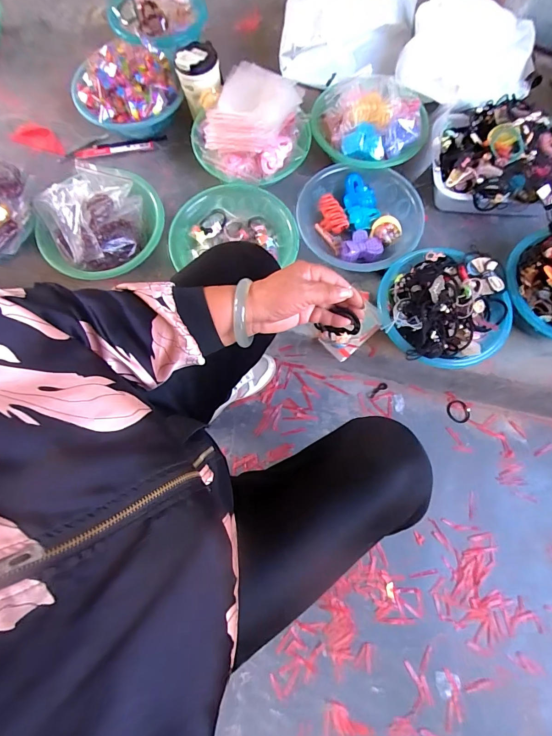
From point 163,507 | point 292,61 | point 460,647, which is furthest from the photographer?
point 292,61

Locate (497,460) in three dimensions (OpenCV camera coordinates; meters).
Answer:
(0.503, 0.209, 0.814)

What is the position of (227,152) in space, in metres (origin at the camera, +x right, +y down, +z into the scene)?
(-0.095, -0.421, 0.697)

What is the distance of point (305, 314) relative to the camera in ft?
1.401

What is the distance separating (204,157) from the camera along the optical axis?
709mm

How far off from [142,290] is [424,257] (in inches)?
20.26

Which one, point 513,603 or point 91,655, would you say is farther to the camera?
point 513,603

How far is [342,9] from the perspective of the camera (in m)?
0.801

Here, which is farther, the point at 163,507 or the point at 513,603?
the point at 513,603

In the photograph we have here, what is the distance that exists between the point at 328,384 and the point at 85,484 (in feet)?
2.246

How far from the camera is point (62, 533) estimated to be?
0.195m

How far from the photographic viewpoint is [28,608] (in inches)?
6.30

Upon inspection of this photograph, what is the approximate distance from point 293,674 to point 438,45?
1.356 m

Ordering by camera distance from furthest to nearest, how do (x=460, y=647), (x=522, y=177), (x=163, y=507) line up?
1. (x=460, y=647)
2. (x=522, y=177)
3. (x=163, y=507)

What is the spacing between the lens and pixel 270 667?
0.710m

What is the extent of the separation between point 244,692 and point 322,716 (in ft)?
0.507

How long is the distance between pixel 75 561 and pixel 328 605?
699mm

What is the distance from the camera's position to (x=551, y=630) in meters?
0.726

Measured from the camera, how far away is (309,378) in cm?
86.5

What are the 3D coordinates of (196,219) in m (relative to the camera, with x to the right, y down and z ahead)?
(-0.159, -0.296, 0.714)

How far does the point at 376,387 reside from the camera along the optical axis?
0.858 m

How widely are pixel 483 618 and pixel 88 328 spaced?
2.960 ft

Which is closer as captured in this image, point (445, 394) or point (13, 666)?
point (13, 666)
